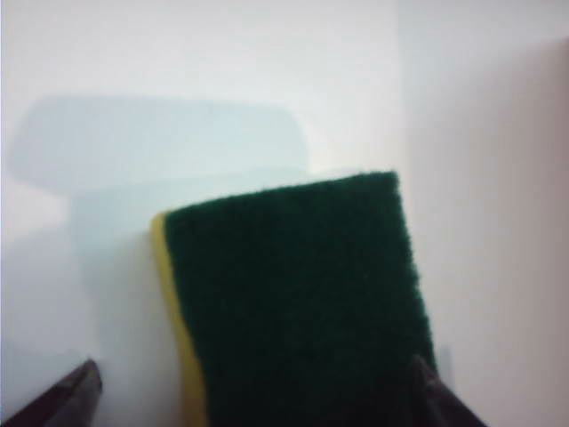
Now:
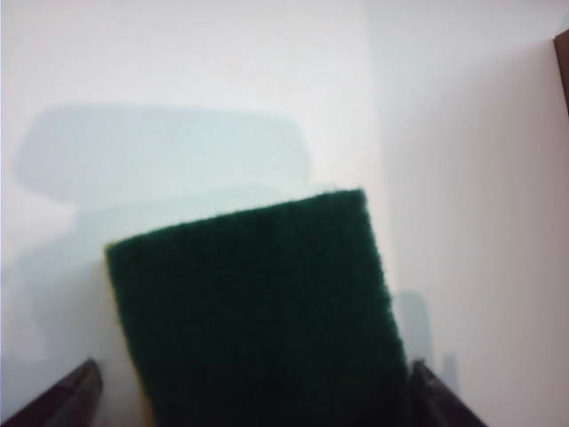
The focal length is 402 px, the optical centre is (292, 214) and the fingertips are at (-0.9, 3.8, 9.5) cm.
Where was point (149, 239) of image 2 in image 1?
[202, 210]
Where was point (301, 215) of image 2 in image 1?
[338, 194]
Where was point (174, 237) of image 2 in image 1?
[224, 209]
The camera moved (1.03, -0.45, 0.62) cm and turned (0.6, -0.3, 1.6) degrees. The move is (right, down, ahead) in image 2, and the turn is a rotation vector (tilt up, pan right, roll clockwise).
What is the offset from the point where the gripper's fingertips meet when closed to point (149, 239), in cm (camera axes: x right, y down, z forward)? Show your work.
Match in image 1: (202, 210)
Lens distortion: small
Without the rotation = (202, 210) rotated by (-0.6, 0.3, -1.6) degrees = (204, 217)
Parallax in x = 204 - 149 = 55 px
Pixels from centre = 204 - 292 = -88 px
Depth = (focal length × move right - pixels from centre × move ahead) / parallax = (402 × 1.03 - (-88) × 0.62) / 55 = (414.06 - (-54.56)) / 55 = 468.62 / 55 = 8.5 cm
Right of the camera = (x - centre x) × depth / focal length = (149 - 292) × 8.5 / 402 = -3.0 cm
Down from the camera = (y - centre y) × depth / focal length = (239 - 214) × 8.5 / 402 = 0.5 cm
Offset = (right, down, depth) - fingertips = (-3.0, 0.5, 8.5) - (-0.9, 3.8, 9.5) = (-2.1, -3.3, -1.0) cm
Between the fingers? no
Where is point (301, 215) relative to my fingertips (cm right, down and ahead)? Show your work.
Match in image 1: (338, 194)
Lens distortion: small
Without the rotation = (338, 194) rotated by (-0.6, 0.3, -1.6) degrees = (340, 197)
Parallax in x = 340 - 301 = 39 px
Pixels from centre = 340 - 292 = 48 px
Depth = (focal length × move right - pixels from centre × move ahead) / parallax = (402 × 1.03 - 48 × 0.62) / 39 = (414.06 - 29.76) / 39 = 384.3 / 39 = 9.9 cm
Right of the camera = (x - centre x) × depth / focal length = (301 - 292) × 9.9 / 402 = 0.2 cm
Down from the camera = (y - centre y) × depth / focal length = (215 - 214) × 9.9 / 402 = 0.0 cm
Offset = (right, down, depth) - fingertips = (0.2, 0.0, 9.9) - (-0.9, 3.8, 9.5) = (1.1, -3.8, 0.4) cm
Between the fingers? no
